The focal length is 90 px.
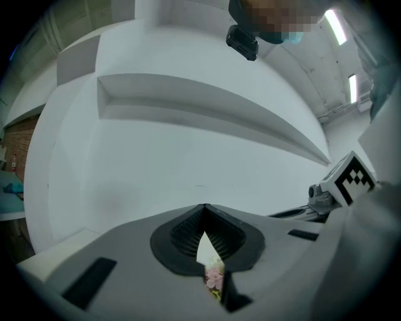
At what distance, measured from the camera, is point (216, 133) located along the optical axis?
1.679 ft

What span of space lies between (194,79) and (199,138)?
0.28m

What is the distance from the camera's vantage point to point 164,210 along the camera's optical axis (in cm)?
35.5

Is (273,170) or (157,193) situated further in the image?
(273,170)

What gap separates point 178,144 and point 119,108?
1.304 feet

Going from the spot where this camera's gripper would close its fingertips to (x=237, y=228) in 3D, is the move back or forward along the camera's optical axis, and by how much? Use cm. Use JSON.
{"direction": "back", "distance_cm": 5.0}

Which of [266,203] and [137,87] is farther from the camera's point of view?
[266,203]

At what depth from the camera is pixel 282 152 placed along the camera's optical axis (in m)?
0.69

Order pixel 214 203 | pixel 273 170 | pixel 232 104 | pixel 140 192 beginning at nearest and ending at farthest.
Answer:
pixel 140 192, pixel 214 203, pixel 232 104, pixel 273 170

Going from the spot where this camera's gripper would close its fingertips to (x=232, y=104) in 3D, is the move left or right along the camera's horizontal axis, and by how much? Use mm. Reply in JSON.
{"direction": "right", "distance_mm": 165}

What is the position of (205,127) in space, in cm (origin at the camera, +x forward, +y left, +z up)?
(49.8, -1.9, 17.0)

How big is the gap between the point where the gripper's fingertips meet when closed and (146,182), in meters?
0.35

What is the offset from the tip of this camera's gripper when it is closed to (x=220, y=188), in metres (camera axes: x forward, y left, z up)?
(0.337, -0.083, -0.089)

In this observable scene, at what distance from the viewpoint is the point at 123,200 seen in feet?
1.03

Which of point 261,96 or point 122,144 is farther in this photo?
point 261,96

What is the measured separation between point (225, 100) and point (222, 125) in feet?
0.48

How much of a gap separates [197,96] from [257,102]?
344 mm

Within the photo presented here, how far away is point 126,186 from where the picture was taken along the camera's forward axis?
33.1 cm

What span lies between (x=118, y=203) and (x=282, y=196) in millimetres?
1034

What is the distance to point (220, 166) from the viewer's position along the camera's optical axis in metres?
0.47

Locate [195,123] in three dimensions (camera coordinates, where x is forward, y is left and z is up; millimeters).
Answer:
(488, 31, 195)

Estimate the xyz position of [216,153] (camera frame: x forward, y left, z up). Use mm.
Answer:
(485, -80, 29)

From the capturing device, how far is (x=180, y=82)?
35.8 centimetres

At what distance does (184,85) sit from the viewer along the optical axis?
1.234 feet

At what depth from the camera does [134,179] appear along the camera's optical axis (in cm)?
34.7

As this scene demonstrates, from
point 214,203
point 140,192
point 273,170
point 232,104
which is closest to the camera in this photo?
point 140,192

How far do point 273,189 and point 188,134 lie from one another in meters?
0.66
